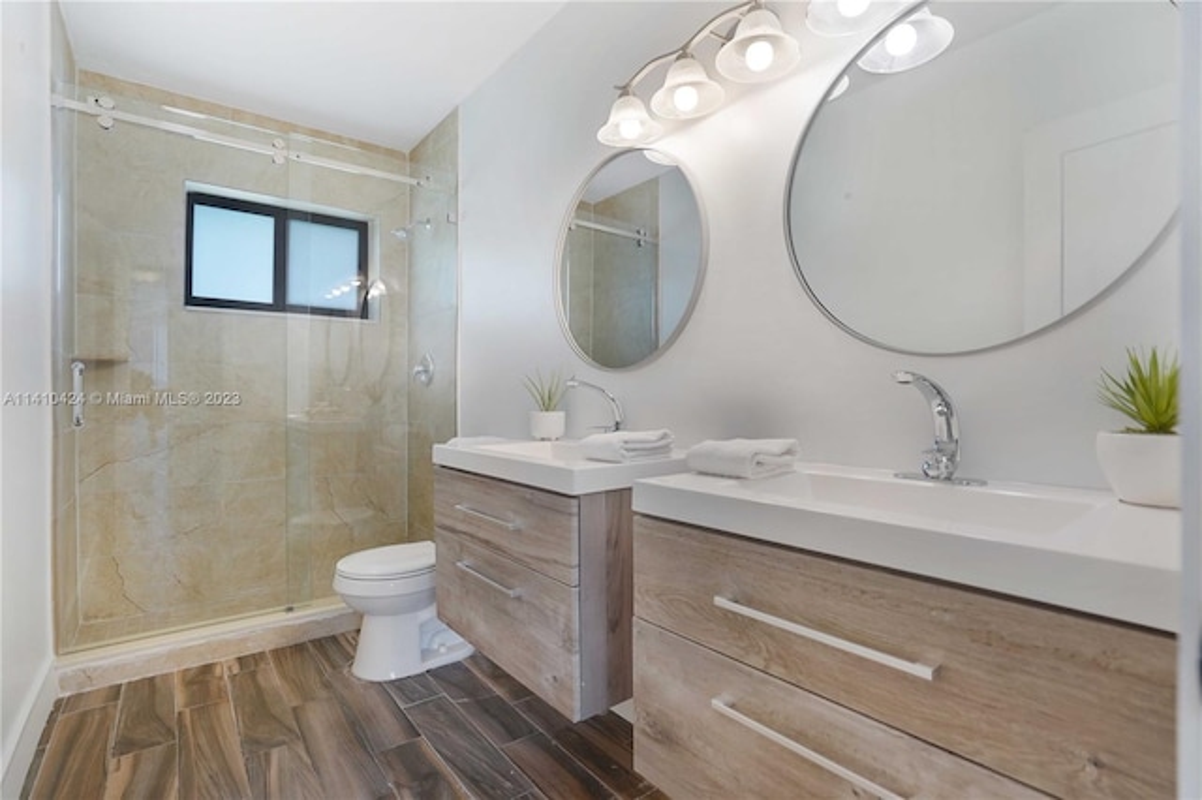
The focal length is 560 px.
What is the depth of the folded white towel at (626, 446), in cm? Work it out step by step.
Edge pixels: (580, 450), (672, 443)
Actual size ≈ 23.9 cm
Apparent size = √((672 - 580)² + (450 - 443)²) = 92 px
Distance from the camera = focal length · actual size / apparent size = 560 · 23.9 / 92 = 145.5 cm
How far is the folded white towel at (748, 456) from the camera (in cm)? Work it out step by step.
Edge pixels: (686, 458), (796, 458)
Actual size ≈ 22.8 cm
Apparent size = 796 - 686 = 110 px
Distance from the camera = focal length · actual size / apparent size = 560 · 22.8 / 110 = 116.1 cm
